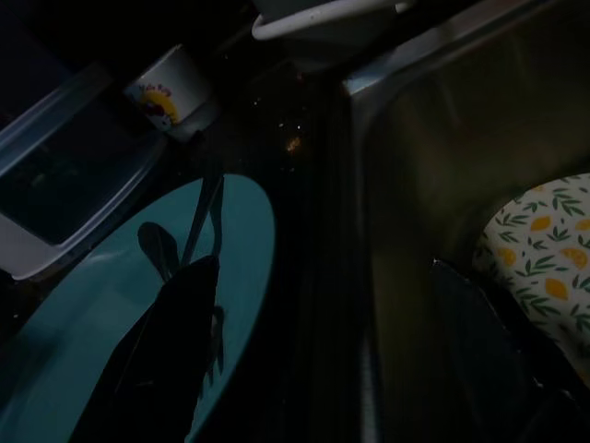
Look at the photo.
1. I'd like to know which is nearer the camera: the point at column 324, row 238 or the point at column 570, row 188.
The point at column 324, row 238
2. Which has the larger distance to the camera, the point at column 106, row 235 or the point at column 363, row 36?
The point at column 106, row 235
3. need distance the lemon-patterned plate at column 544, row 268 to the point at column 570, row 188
8.0 centimetres
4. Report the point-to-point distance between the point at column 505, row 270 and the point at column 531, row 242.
3.4 centimetres
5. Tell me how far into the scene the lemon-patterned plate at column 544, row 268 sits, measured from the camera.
30.0 centimetres
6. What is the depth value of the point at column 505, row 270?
31.5 centimetres
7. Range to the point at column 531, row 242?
31.7 centimetres
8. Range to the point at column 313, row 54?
31.7 centimetres
